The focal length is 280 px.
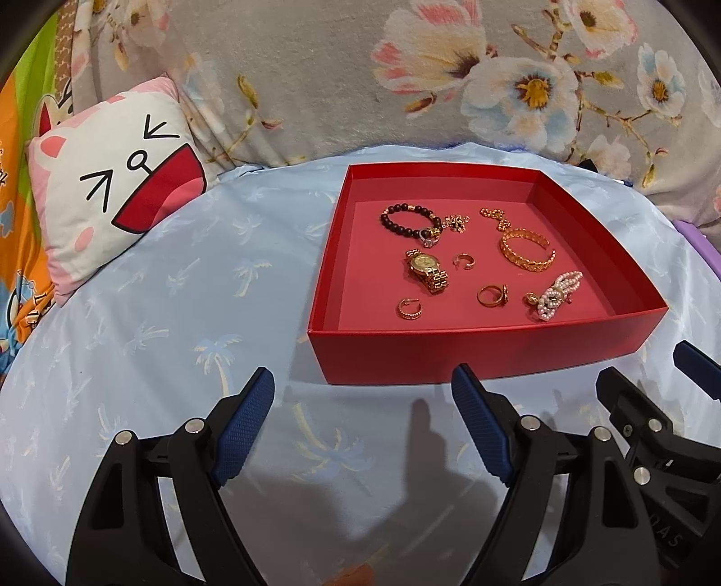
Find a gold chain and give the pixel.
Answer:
(495, 212)

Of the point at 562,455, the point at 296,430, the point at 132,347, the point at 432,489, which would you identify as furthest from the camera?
the point at 132,347

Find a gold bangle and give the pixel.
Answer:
(527, 250)

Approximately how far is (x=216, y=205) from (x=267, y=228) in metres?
0.127

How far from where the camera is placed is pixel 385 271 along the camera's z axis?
22.4cm

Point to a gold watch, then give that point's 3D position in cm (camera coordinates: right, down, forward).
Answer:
[426,270], at (4.9, -1.6, 20.1)

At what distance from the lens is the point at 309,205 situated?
0.321 m

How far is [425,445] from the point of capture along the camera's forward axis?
0.121m

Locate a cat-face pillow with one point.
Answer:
(112, 189)

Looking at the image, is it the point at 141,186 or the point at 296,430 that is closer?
the point at 296,430

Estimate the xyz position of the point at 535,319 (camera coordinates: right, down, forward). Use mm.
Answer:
(126, 20, 172)

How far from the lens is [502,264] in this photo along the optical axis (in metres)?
0.220

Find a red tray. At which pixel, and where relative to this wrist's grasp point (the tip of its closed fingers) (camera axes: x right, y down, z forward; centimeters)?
(490, 355), offset (6.5, -0.3, -0.4)

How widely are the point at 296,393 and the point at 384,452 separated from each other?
6.0 cm

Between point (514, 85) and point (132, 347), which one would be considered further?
point (514, 85)

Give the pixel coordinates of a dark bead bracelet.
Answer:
[408, 220]

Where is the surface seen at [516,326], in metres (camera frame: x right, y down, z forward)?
(0.070, 0.015, 0.111)

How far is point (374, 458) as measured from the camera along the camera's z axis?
0.118m

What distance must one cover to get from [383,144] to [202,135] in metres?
0.366

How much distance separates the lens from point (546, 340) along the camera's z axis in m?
0.117

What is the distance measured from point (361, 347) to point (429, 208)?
22.6cm

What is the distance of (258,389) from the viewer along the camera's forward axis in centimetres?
9.2

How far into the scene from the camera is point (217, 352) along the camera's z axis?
0.174 meters
